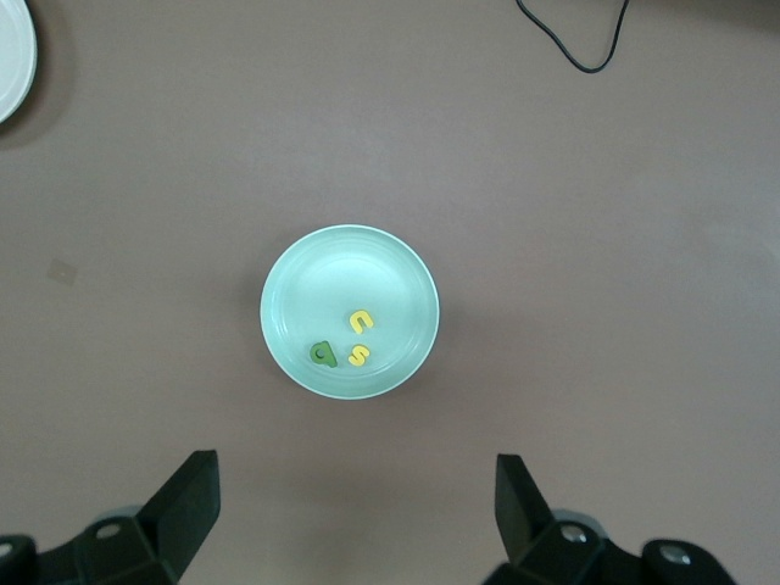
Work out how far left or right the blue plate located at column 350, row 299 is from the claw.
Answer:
3.5 centimeters to the left
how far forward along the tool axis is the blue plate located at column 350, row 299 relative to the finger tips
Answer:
Roughly 38.5 centimeters
